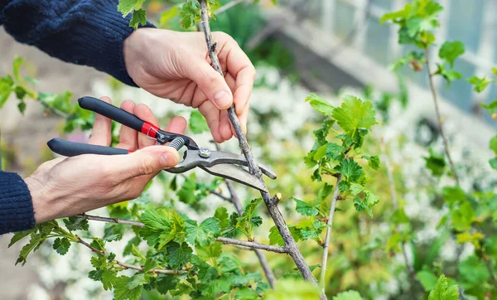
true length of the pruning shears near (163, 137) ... 20 centimetres
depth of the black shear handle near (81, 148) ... 79 centimetres
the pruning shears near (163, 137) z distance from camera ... 85 centimetres
